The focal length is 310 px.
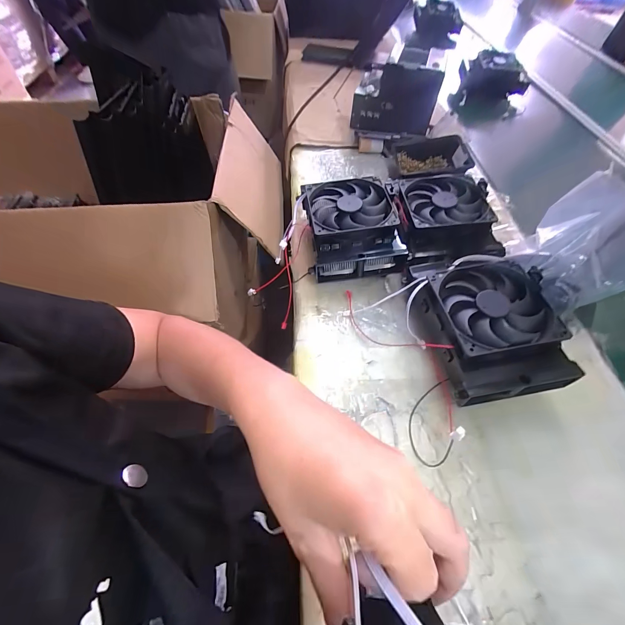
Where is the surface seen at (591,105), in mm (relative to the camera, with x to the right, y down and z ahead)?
(1183, -879, 1315)

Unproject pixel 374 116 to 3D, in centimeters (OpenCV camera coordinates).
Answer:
(14.2, -44.9, 70.6)

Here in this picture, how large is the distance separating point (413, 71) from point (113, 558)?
0.819 m

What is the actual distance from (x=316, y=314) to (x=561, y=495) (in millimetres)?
341

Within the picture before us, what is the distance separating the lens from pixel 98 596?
16.8 centimetres

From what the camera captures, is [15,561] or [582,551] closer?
[15,561]

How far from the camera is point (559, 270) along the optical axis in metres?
0.409

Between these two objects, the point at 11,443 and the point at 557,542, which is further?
the point at 557,542

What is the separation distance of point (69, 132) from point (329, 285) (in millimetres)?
733

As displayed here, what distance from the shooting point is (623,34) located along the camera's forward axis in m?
1.157

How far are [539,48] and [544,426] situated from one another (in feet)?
7.632

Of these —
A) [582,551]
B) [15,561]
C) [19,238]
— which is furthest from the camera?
[19,238]

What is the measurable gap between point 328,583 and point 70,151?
38.78 inches

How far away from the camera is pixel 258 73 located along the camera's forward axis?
1153mm

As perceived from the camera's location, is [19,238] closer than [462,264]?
No

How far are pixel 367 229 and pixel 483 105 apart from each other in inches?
34.53

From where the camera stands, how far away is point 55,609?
15.0 cm

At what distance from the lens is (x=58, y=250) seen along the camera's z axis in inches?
21.24

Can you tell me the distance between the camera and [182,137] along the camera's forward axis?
610 mm

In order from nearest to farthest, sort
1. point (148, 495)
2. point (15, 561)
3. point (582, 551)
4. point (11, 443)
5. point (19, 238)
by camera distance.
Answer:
point (15, 561) < point (11, 443) < point (148, 495) < point (582, 551) < point (19, 238)

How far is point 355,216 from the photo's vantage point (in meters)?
0.451

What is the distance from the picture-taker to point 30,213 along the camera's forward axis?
488 mm

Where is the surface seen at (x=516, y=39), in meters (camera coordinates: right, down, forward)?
(1.100, -1.471, 1.665)
